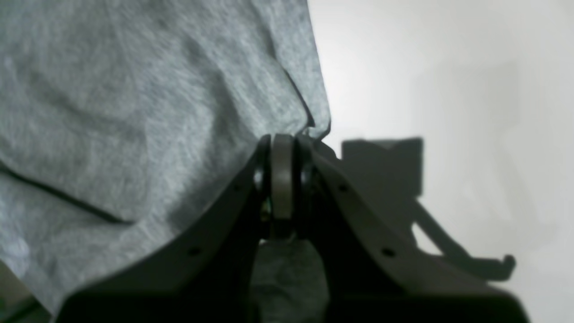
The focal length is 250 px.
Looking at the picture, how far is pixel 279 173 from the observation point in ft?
0.300

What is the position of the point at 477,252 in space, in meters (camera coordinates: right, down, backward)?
(0.108, 0.051, -0.139)

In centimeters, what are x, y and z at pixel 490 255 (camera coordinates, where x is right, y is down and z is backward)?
(11.4, 5.3, -13.7)

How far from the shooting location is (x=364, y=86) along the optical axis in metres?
0.143

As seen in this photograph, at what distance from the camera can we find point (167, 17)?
0.151m

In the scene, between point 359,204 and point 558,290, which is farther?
point 558,290

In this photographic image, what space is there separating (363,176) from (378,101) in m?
0.046

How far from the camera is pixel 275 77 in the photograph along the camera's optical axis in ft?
0.435

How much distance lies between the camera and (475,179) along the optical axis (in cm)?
13.3

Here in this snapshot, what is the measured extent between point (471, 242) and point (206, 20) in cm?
20.2

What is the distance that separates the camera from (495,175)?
0.130 metres

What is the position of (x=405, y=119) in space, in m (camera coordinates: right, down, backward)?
(0.066, -0.024, -0.139)

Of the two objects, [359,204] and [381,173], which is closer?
[359,204]

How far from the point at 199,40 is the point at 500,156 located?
0.599 ft

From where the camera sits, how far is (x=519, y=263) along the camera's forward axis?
13.3 centimetres

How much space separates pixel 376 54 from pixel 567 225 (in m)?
0.133

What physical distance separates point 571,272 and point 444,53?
13.4cm

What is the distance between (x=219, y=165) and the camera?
0.140 m

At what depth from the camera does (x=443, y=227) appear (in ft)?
0.465

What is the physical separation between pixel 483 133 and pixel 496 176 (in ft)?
0.078

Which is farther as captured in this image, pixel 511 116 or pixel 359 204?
pixel 511 116
